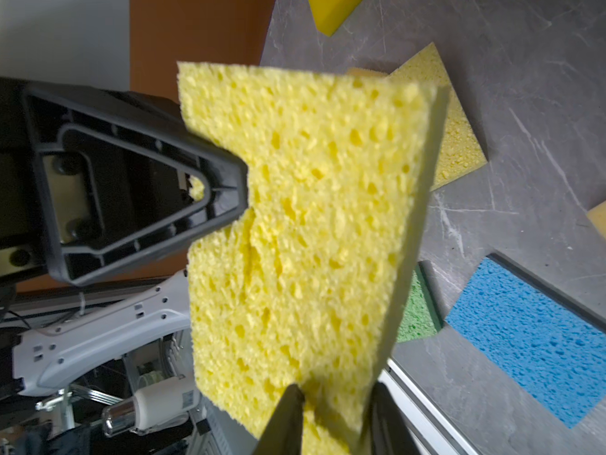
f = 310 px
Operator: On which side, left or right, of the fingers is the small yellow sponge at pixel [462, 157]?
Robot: right
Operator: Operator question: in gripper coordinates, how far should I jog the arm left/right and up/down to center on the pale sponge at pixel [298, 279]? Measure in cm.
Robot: left: 0.9, up: 3.7
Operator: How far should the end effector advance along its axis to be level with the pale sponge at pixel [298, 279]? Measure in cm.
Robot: 0.8
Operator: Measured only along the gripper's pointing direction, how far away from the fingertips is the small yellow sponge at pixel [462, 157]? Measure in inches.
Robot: 8.8
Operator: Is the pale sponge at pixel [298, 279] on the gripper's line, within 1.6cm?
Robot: No
